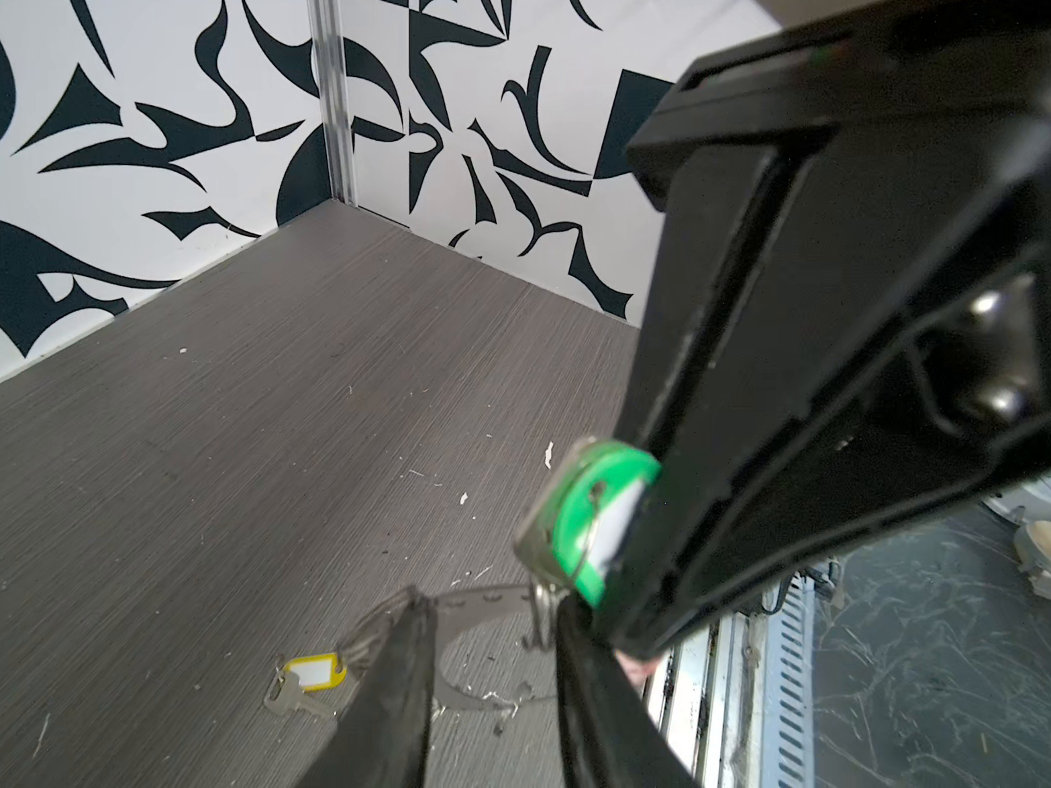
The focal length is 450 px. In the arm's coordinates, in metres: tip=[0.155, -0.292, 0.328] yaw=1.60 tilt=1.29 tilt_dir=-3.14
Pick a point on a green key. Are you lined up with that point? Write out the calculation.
Green key: at (592, 521)
Where the gripper would land if lowered vertically: (489, 628)
Error right in the picture ~ 0.012 m
Error up in the picture ~ 0.003 m
Picture right, in the arm's axes = (cos(yaw), sin(yaw)) = (cos(1.60), sin(1.60)) = (-0.029, 1.000)
Picture up, in the arm's axes = (-sin(yaw), cos(yaw)) = (-1.000, -0.029)
Move = error right * picture right + error up * picture up = 0.012 * (-0.029, 1.000) + 0.003 * (-1.000, -0.029) = (-0.003, 0.012) m
Goal = tip + move = (0.155, -0.292) + (-0.003, 0.012) = (0.152, -0.280) m
Length of the move = sqrt((-0.003)**2 + 0.012**2) = 0.012 m
Lined up (within 0.02 m)? 0.012 < 0.02, so yes
